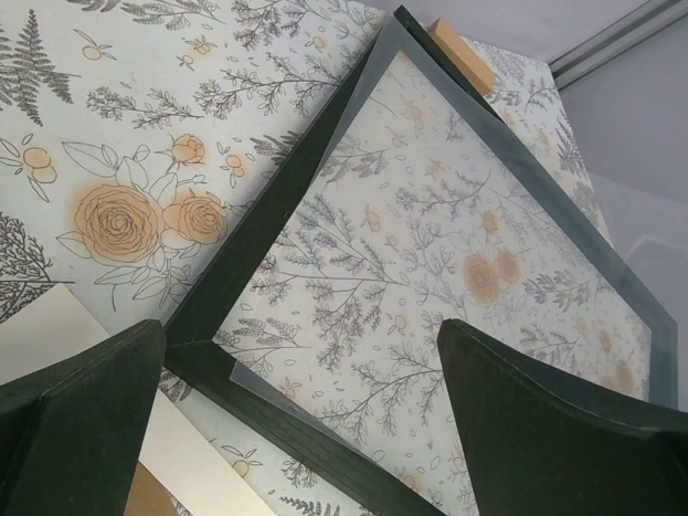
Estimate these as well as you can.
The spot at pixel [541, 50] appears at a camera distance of 22 inches.
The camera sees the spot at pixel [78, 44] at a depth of 9 inches.
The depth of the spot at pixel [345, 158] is 12 inches.
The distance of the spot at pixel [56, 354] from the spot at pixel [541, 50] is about 23 inches.
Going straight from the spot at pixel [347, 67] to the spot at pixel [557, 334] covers 11 inches.
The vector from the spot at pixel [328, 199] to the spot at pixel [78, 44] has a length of 6 inches.
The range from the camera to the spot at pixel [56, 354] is 7 inches.
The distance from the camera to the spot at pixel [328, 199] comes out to 12 inches.
